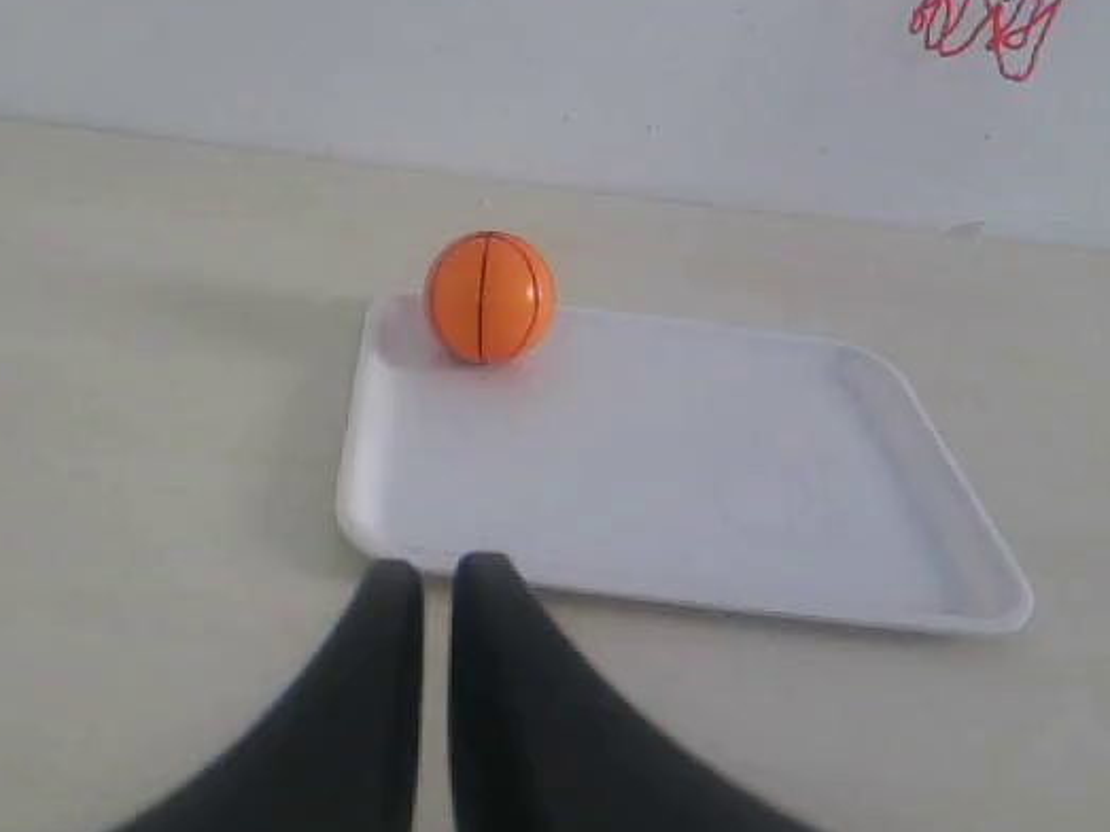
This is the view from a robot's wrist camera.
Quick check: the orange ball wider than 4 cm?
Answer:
Yes.
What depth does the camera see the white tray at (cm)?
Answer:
43.5 cm.
